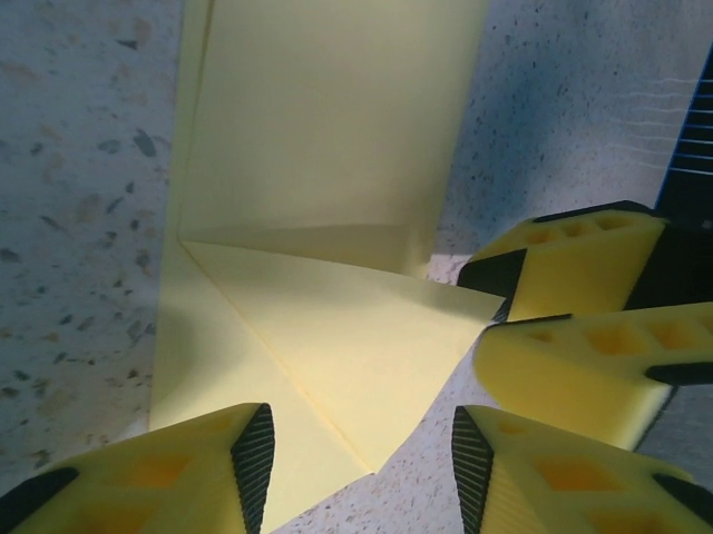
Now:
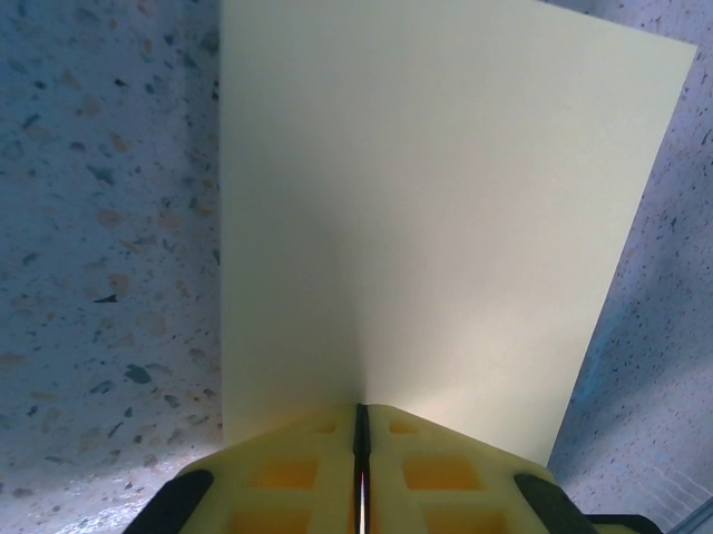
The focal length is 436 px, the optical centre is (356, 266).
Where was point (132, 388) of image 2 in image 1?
[137, 159]
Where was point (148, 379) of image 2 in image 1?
[153, 154]
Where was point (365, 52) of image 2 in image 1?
out of view
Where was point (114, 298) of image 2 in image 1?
[134, 45]
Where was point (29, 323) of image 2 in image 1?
[50, 37]
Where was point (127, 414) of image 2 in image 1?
[129, 189]
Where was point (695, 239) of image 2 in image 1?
[554, 180]
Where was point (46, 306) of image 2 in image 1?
[69, 24]
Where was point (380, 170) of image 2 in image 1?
out of view
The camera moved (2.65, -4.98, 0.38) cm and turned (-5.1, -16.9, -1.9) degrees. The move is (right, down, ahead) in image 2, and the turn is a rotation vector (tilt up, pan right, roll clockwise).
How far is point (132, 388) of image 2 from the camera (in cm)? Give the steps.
Same point in image 1: (137, 159)
Lens distortion: small
Corrected for the turn = (137, 159) rotated by (5.1, 16.9, 1.9) degrees = (281, 124)
Disparity in y = 124 - 388 = -264 px
Pixels from centre = 124 - 266 = -142 px
Depth = (focal length * move down - pixels from centre * move ahead) / disparity = (436 * (-4.98) - (-142) * 0.38) / (-264) = (-2171.28 - (-53.96)) / (-264) = -2117.32 / (-264) = 8.0 cm
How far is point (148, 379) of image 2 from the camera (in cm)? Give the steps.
Same point in image 1: (153, 154)
Lens distortion: small
Corrected for the turn = (153, 154) rotated by (5.1, 16.9, 1.9) degrees = (295, 119)
Disparity in y = 119 - 379 = -260 px
Pixels from centre = 119 - 266 = -147 px
Depth = (focal length * move down - pixels from centre * move ahead) / disparity = (436 * (-4.98) - (-147) * 0.38) / (-260) = (-2171.28 - (-55.86)) / (-260) = -2115.42 / (-260) = 8.1 cm
